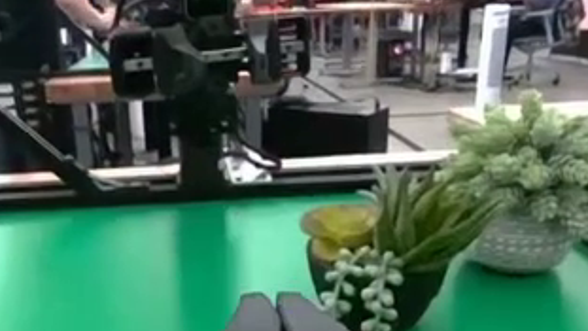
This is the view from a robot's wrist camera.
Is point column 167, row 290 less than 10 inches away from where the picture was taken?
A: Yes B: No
B
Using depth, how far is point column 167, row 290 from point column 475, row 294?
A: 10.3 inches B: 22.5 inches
A
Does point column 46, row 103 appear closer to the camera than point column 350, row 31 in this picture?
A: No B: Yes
B
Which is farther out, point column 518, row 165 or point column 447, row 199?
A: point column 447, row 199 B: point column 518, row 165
B
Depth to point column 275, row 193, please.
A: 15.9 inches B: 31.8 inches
B
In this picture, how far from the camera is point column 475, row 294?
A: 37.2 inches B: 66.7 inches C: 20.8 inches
C
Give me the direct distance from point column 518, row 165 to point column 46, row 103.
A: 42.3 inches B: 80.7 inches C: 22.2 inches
B
